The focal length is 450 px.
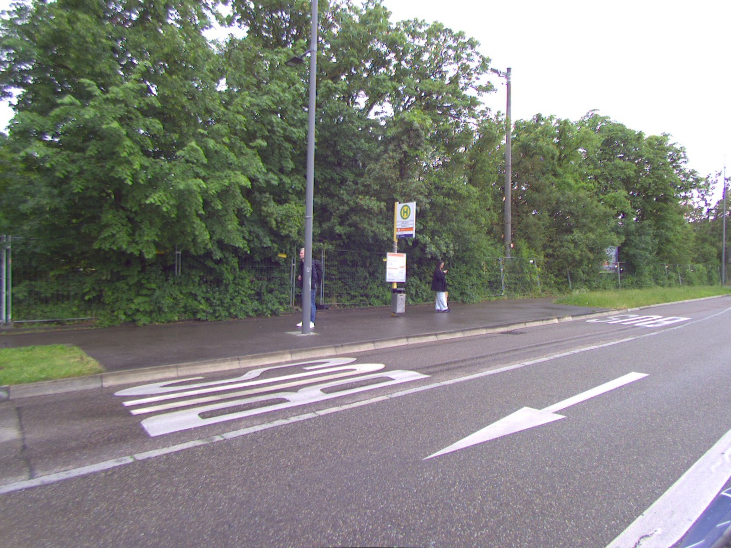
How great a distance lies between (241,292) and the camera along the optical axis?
514 inches

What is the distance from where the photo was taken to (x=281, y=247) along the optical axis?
13.8 meters

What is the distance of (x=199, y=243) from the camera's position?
10.6 m

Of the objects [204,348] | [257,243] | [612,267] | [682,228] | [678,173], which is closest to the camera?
[204,348]

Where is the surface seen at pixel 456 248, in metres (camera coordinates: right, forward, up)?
(3.87, 19.26, 1.03)

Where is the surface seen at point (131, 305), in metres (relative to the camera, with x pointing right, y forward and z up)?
(-5.54, 10.83, -0.72)

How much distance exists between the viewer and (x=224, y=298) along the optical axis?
41.5 ft

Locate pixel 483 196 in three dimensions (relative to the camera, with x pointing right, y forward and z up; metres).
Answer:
(5.67, 21.65, 3.58)

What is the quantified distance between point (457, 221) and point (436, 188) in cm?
181

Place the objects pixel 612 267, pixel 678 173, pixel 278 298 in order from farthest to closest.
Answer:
pixel 678 173
pixel 612 267
pixel 278 298

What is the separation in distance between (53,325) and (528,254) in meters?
20.2

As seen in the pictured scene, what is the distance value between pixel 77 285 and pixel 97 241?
1466 millimetres

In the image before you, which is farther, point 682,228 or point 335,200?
point 682,228

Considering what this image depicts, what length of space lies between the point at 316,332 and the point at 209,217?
4.00 metres

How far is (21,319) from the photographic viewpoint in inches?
403

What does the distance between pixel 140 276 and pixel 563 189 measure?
949 inches

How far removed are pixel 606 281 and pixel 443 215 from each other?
1566 cm

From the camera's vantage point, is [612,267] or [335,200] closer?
[335,200]

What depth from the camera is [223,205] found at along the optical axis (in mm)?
10932

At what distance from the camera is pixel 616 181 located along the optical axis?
32.3 metres

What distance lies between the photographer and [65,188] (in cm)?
982

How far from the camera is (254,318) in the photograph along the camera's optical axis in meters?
12.6

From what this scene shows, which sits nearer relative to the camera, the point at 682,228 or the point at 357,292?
the point at 357,292
